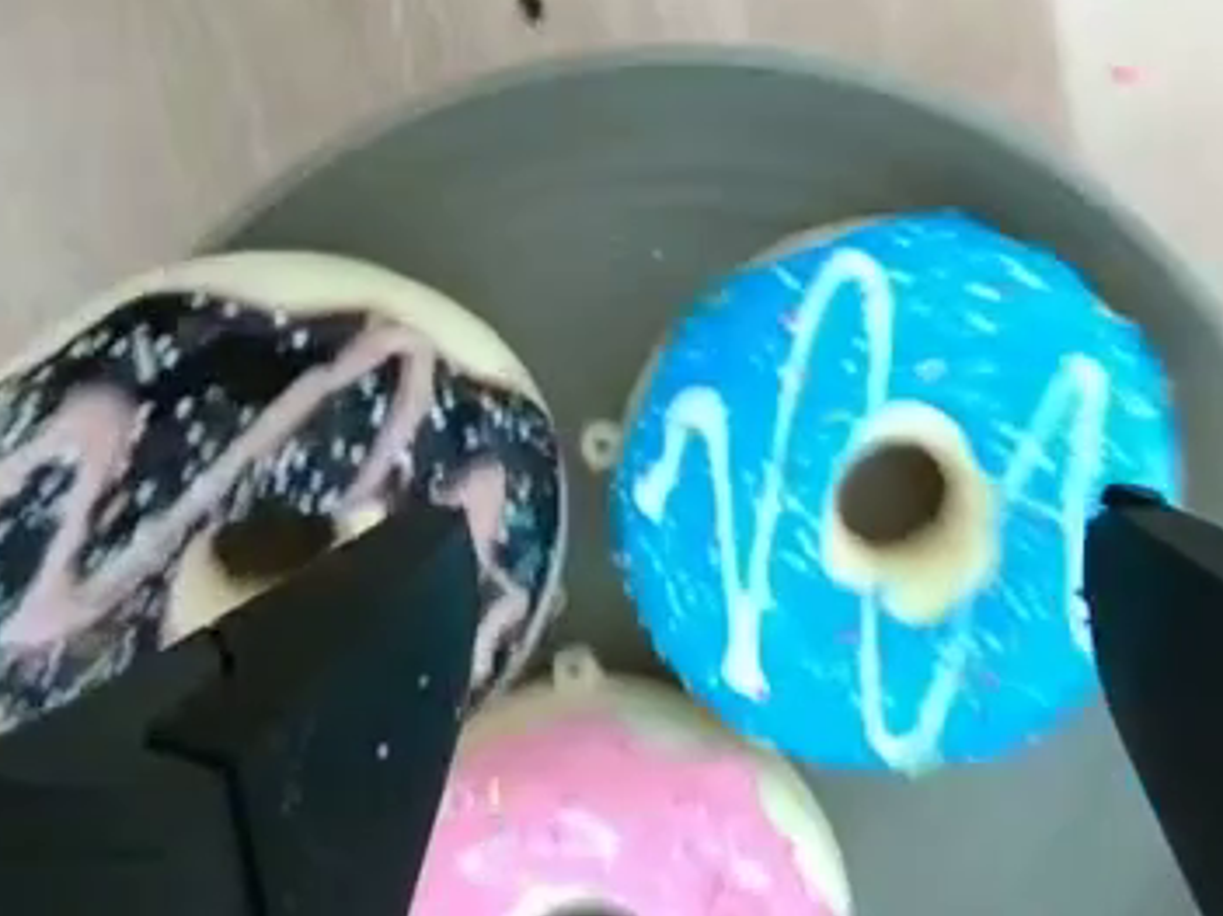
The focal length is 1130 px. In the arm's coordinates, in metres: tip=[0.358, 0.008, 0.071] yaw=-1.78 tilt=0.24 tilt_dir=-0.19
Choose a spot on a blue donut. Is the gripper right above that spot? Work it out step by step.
Blue donut: pixel (911, 332)
Going straight down, the gripper lands at: (757, 449)
Gap right in the picture ≈ 0.019 m
Gap up in the picture ≈ 0.015 m
Picture right, in the arm's axes = (cos(yaw), sin(yaw)) = (cos(-1.78), sin(-1.78)) = (-0.208, -0.978)
Picture up, in the arm's axes = (-sin(yaw), cos(yaw)) = (0.978, -0.208)
Move = gap right × picture right + gap up × picture up = 0.019 × (-0.208, -0.978) + 0.015 × (0.978, -0.208) = (0.011, -0.022) m
Goal = tip + move = (0.358, 0.008) + (0.011, -0.022) = (0.369, -0.014) m
Length of the move = √(0.011² + (-0.022)²) = 0.025 m
Lined up (within 0.02 m)? 0.025 ≥ 0.02, so no
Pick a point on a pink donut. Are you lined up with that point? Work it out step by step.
Pink donut: pixel (632, 834)
Going straight down, the gripper lands at: (757, 449)
Gap right in the picture ≈ -0.016 m
Gap up in the picture ≈ -0.055 m
Picture right, in the arm's axes = (cos(yaw), sin(yaw)) = (cos(-1.78), sin(-1.78)) = (-0.208, -0.978)
Picture up, in the arm's axes = (-sin(yaw), cos(yaw)) = (0.978, -0.208)
Move = gap right × picture right + gap up × picture up = -0.016 × (-0.208, -0.978) + (-0.055) × (0.978, -0.208) = (-0.050, 0.027) m
Goal = tip + move = (0.358, 0.008) + (-0.050, 0.027) = (0.308, 0.035) m
Length of the move = √((-0.050)² + 0.027²) = 0.057 m
Lined up (within 0.02 m)? 0.057 ≥ 0.02, so no
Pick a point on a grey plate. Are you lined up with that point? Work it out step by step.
Grey plate: pixel (583, 186)
Going straight down, the gripper lands at: (757, 449)
Gap right in the picture ≈ -0.025 m
Gap up in the picture ≈ 0.034 m
Picture right, in the arm's axes = (cos(yaw), sin(yaw)) = (cos(-1.78), sin(-1.78)) = (-0.208, -0.978)
Picture up, in the arm's axes = (-sin(yaw), cos(yaw)) = (0.978, -0.208)
Move = gap right × picture right + gap up × picture up = -0.025 × (-0.208, -0.978) + 0.034 × (0.978, -0.208) = (0.038, 0.017) m
Goal = tip + move = (0.358, 0.008) + (0.038, 0.017) = (0.396, 0.025) m
Length of the move = √(0.038² + 0.017²) = 0.042 m
Lined up (within 0.02 m)? 0.042 ≥ 0.02, so no
